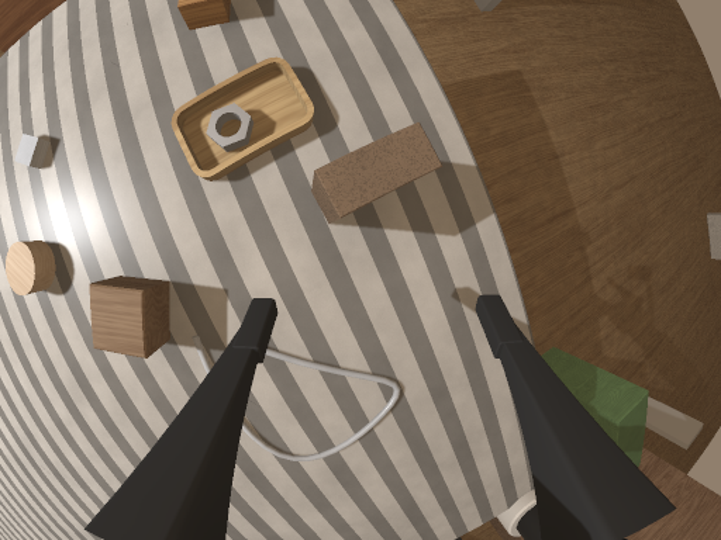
The camera is separated from the block at x=31, y=151 by 0.183 m.
The distance between the lens and the nut is 0.225 m.
The left/right gap between the gripper fingers and the cylinder measures 0.301 m to the left.
